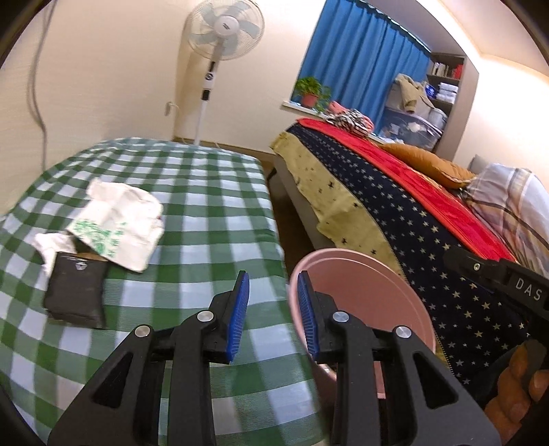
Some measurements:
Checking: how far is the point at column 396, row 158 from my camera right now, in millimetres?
866 millimetres.
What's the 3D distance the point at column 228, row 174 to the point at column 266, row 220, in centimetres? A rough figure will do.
16 centimetres.
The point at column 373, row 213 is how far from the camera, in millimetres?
421 millimetres.
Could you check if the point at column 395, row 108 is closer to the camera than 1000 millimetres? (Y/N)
N.
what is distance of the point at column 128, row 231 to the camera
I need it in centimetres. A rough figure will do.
19 centimetres.
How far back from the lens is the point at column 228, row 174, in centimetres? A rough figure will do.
41 centimetres.
